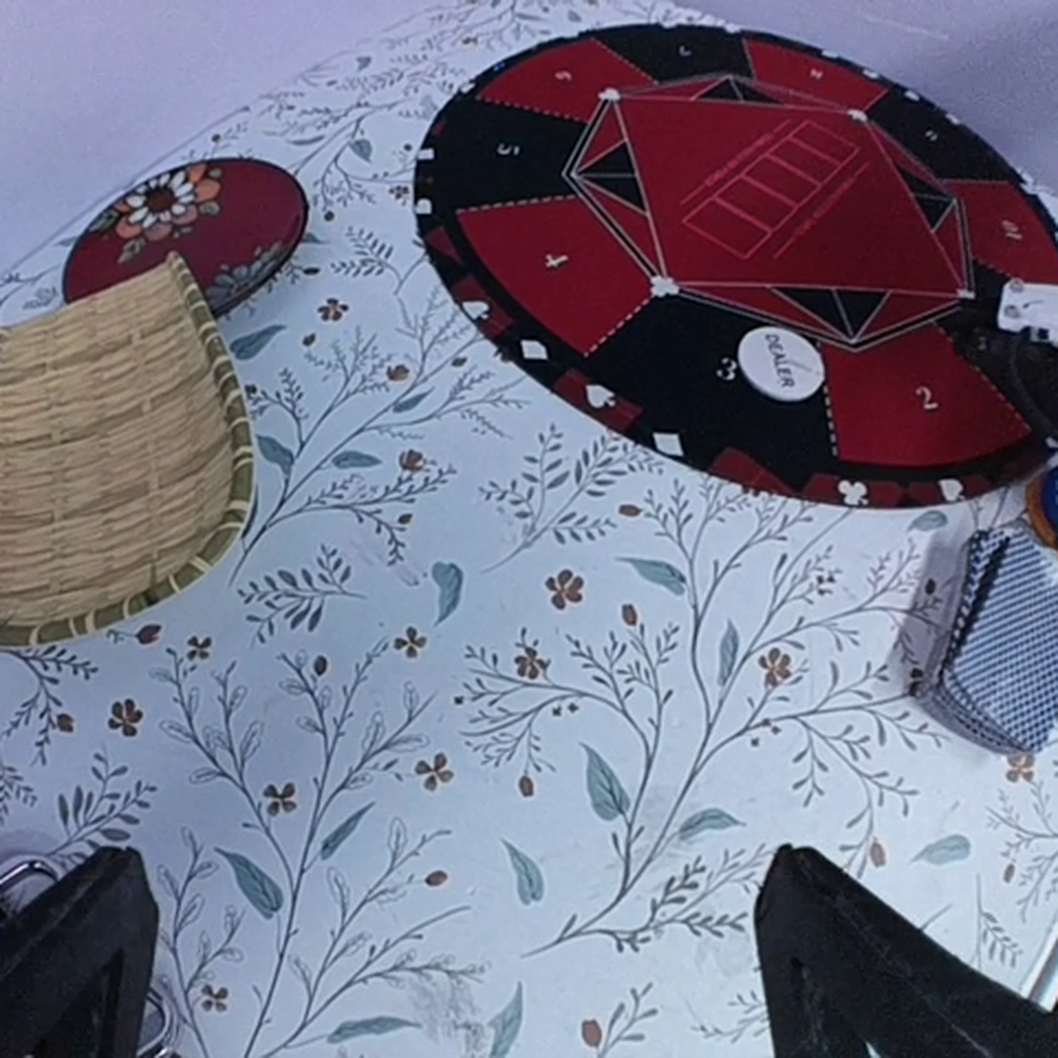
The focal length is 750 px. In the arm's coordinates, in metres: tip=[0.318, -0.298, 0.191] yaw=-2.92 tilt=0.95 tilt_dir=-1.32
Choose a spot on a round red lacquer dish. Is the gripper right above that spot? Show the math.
Round red lacquer dish: at (232, 214)
Spot straight below the gripper: (480, 897)
Gap right in the image ≈ -0.148 m
Gap up in the image ≈ 0.374 m
Image right, in the arm's axes = (cos(yaw), sin(yaw)) = (cos(-2.92), sin(-2.92)) = (-0.976, -0.220)
Image up, in the arm's axes = (-sin(yaw), cos(yaw)) = (0.220, -0.976)
Move = gap right × image right + gap up × image up = -0.148 × (-0.976, -0.220) + 0.374 × (0.220, -0.976) = (0.227, -0.332) m
Goal = tip + move = (0.318, -0.298) + (0.227, -0.332) = (0.545, -0.630) m
Distance to move = √(0.227² + (-0.332)²) = 0.402 m
Lined up (within 0.02 m)? 0.402 ≥ 0.02, so no
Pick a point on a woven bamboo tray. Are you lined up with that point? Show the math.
Woven bamboo tray: at (100, 457)
Spot straight below the gripper: (480, 897)
Gap right in the image ≈ -0.188 m
Gap up in the image ≈ 0.196 m
Image right, in the arm's axes = (cos(yaw), sin(yaw)) = (cos(-2.92), sin(-2.92)) = (-0.976, -0.220)
Image up, in the arm's axes = (-sin(yaw), cos(yaw)) = (0.220, -0.976)
Move = gap right × image right + gap up × image up = -0.188 × (-0.976, -0.220) + 0.196 × (0.220, -0.976) = (0.227, -0.150) m
Goal = tip + move = (0.318, -0.298) + (0.227, -0.150) = (0.545, -0.448) m
Distance to move = √(0.227² + (-0.150)²) = 0.272 m
Lined up (within 0.02 m)? 0.272 ≥ 0.02, so no
